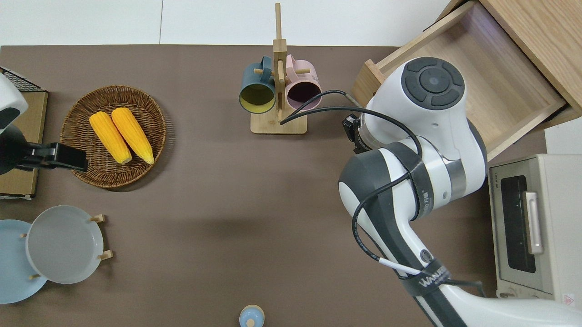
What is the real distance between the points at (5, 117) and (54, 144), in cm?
8.3
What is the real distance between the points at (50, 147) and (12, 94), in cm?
9.8
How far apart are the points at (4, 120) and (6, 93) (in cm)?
3.0
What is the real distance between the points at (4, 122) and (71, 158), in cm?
10.8
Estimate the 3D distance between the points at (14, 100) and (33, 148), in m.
0.105
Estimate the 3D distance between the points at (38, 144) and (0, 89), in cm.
12.3
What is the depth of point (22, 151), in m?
0.412
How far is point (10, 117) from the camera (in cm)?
35.7
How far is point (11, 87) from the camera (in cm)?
35.8
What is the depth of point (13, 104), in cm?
35.0
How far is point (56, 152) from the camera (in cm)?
43.2
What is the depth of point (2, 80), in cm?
35.5
